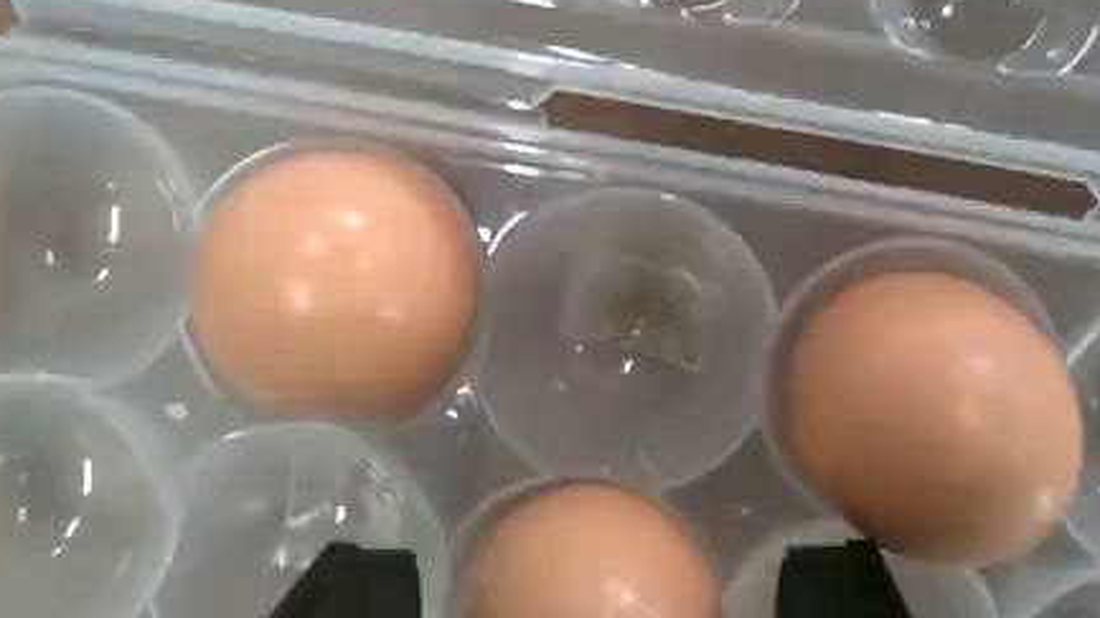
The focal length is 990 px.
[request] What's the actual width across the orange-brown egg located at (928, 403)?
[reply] 0.046 m.
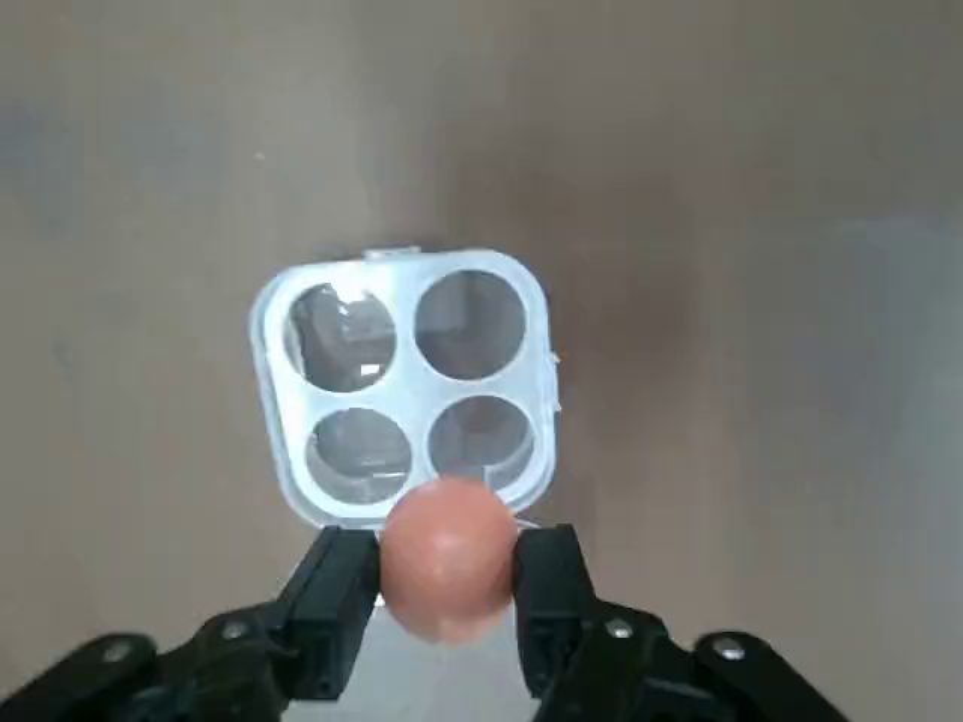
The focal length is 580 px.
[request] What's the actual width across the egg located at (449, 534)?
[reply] 0.028 m.
